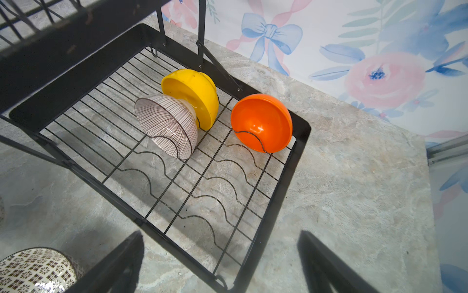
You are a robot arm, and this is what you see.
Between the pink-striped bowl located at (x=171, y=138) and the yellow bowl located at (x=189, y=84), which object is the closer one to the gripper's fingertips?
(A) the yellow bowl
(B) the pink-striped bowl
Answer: A
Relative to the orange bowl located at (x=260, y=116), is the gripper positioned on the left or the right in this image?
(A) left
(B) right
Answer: A
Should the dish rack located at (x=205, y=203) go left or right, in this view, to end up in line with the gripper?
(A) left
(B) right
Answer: B
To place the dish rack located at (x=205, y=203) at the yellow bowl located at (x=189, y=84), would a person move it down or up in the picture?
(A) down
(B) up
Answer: B
